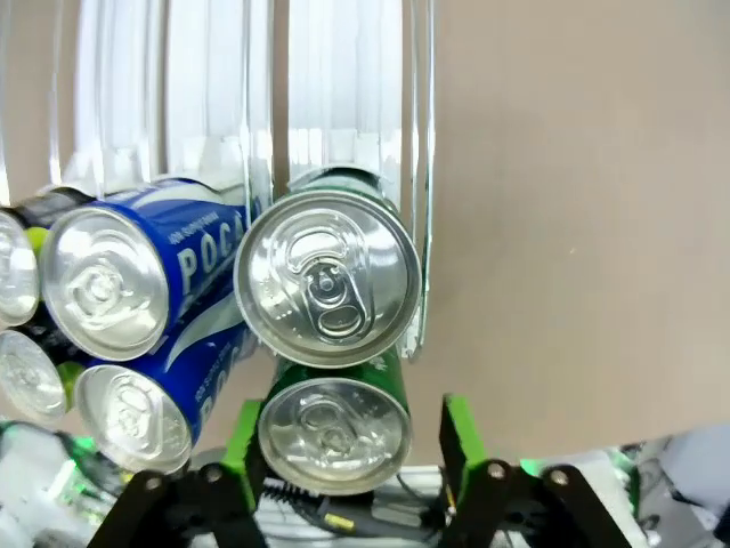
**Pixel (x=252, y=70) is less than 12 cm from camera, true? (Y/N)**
N

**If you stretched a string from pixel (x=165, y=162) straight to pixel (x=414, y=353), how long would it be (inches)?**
It's about 7.9 in.

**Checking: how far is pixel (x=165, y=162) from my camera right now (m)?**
About 0.227 m.

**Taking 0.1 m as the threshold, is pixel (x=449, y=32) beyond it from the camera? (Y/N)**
Y

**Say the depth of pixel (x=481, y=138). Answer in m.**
The depth is 0.230 m.

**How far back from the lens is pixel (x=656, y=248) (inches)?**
Estimated at 10.0 in.

